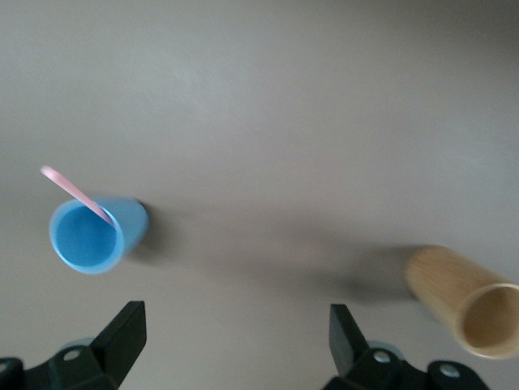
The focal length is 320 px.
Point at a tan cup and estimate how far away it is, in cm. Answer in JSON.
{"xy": [473, 300], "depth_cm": 31.7}
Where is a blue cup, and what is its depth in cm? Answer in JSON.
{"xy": [91, 245], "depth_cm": 39.4}
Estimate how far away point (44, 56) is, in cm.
41.3
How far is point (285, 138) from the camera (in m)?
0.417
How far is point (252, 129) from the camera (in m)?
0.417
